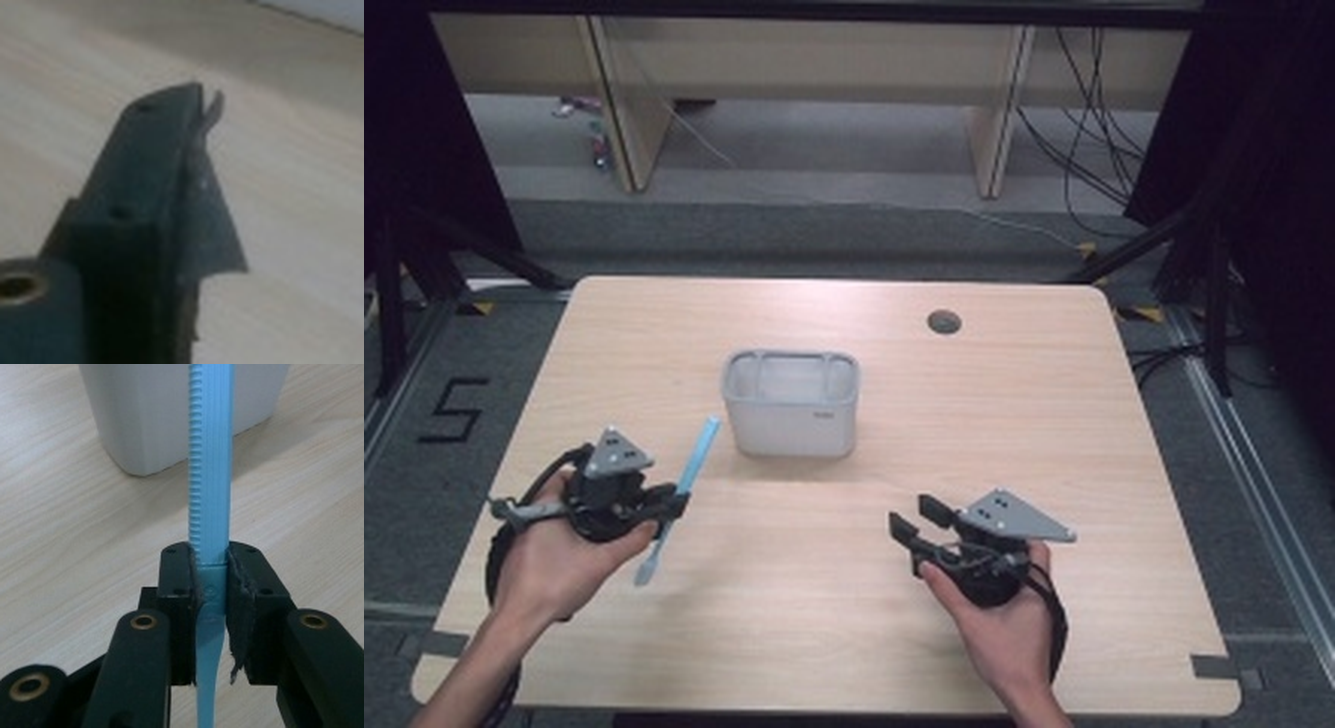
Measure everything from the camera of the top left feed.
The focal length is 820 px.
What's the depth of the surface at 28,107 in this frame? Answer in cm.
27.7 cm

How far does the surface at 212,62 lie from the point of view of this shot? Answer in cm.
26.9 cm

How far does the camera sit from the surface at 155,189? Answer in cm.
8.0 cm

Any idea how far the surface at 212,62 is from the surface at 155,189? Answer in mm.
194 mm

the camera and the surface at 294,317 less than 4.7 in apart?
No

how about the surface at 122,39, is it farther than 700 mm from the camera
No

